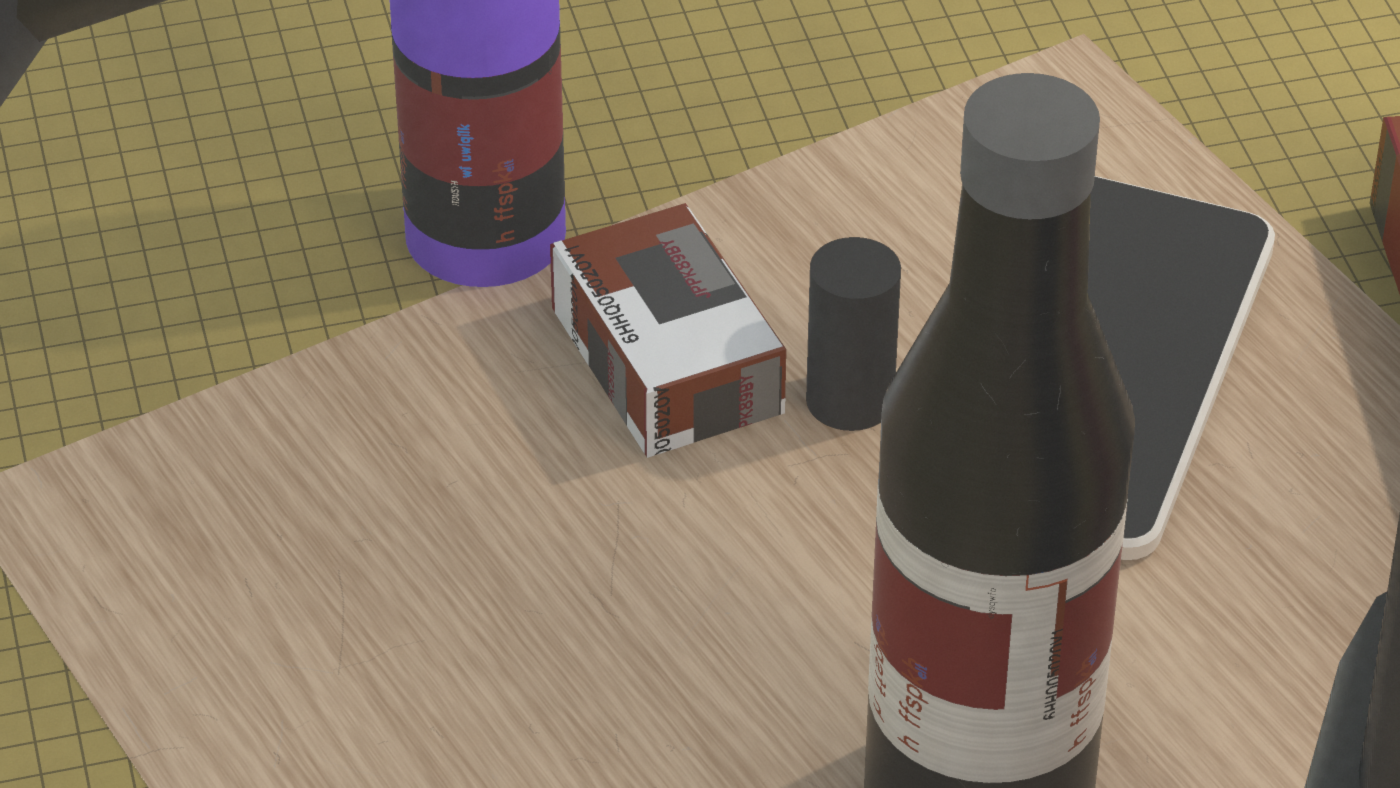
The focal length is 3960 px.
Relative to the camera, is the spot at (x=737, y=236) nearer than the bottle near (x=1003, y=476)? No
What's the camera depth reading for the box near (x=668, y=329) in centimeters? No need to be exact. The box near (x=668, y=329) sits about 112 centimetres away.
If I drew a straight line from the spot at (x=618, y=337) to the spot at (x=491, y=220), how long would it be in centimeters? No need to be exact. approx 6 centimetres
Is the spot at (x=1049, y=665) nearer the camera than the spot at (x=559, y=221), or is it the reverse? The spot at (x=1049, y=665) is closer.
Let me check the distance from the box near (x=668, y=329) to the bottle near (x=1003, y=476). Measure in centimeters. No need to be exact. It comes to 23 centimetres.
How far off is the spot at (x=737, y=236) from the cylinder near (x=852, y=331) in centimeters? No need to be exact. approx 10 centimetres
